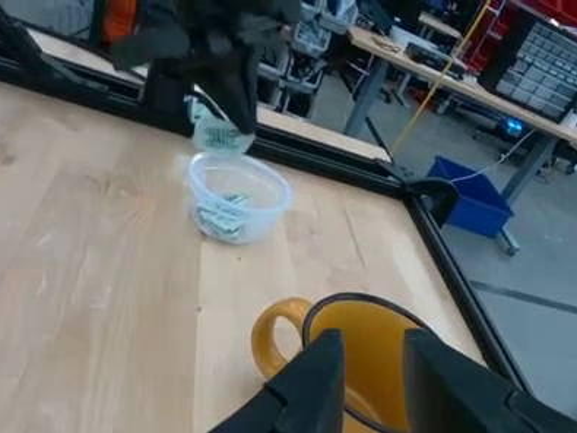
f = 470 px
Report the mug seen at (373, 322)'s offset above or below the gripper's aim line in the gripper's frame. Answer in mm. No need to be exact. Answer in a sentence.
The TCP, moving up or down in gripper coordinates to center on the mug seen at (373, 322), needs to go 100 mm down.

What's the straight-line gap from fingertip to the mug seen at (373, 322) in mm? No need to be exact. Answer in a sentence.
The Euclidean distance from the gripper fingertips to the mug seen at (373, 322) is 228 mm.

